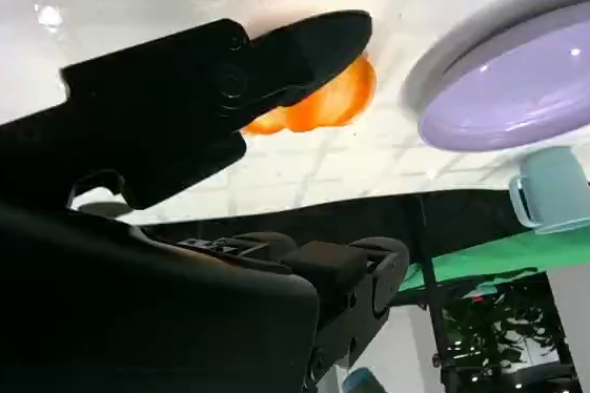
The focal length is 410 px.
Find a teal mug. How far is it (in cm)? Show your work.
Location: (551, 193)
Endpoints: (513, 205), (585, 179)
Size in the image = sqrt((585 - 513)^2 + (205 - 179)^2) = 77 px
True size: about 9.0 cm
Distance from the camera = focal length * true size / size in the image = 410 * 9.0 / 77 = 47.9 cm
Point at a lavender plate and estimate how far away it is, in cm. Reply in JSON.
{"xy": [546, 71], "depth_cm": 32.1}
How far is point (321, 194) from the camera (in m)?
0.564
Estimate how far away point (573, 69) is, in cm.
32.4
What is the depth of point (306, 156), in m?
0.426
